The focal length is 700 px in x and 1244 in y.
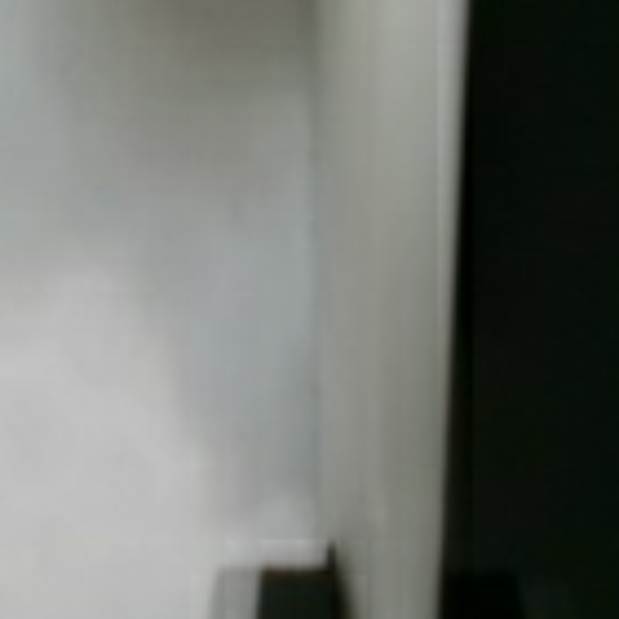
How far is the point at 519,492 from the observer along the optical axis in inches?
4.25

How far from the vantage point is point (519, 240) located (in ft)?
0.31

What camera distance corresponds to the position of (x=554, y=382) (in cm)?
10.3

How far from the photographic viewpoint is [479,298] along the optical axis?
0.318 ft

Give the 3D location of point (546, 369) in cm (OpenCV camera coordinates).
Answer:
(3.5, 0.5, 10.2)

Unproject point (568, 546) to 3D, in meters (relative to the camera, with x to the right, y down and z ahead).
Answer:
(0.042, 0.021, 0.113)

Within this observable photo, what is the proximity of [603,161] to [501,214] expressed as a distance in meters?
0.01

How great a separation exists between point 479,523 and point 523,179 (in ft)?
0.11

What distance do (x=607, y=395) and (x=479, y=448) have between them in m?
0.02

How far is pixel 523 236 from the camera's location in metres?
0.10

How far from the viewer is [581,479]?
109mm

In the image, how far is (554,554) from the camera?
11.3cm

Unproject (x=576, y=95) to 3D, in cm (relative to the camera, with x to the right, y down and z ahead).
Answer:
(3.5, -1.6, 9.1)

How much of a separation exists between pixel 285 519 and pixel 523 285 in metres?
0.04

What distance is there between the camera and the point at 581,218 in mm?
96

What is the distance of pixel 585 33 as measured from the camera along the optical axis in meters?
0.09
